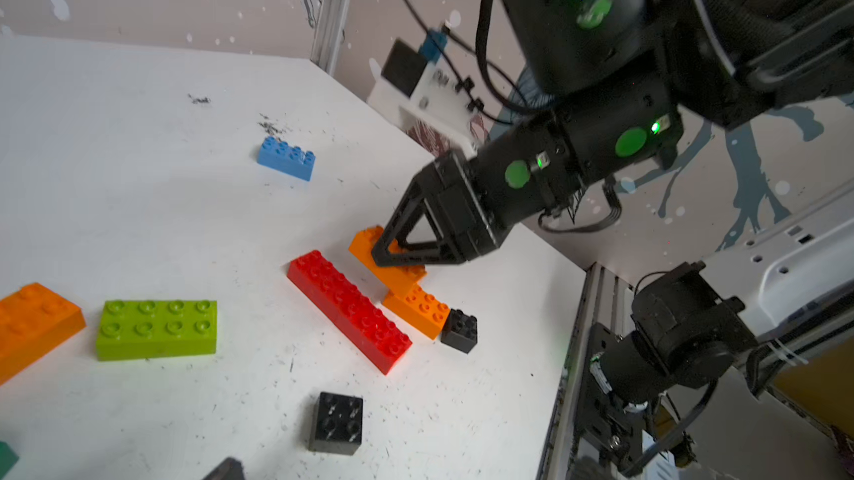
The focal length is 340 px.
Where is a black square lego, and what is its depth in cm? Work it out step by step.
Position in the image: (336, 427)
Opposite edges: (313, 420), (362, 428)
Apparent size = sqrt((362 - 313)^2 + (428 - 420)^2) = 50 px
Physical size ≈ 3.3 cm
Distance from the camera = focal length * physical size / apparent size = 340 * 3.3 / 50 = 22.4 cm
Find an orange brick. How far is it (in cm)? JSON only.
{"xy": [419, 308], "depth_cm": 33.3}
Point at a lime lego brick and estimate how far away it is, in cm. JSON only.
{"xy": [144, 329], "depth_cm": 21.3}
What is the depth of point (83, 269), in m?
0.242
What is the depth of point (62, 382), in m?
0.195
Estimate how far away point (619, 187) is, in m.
0.576
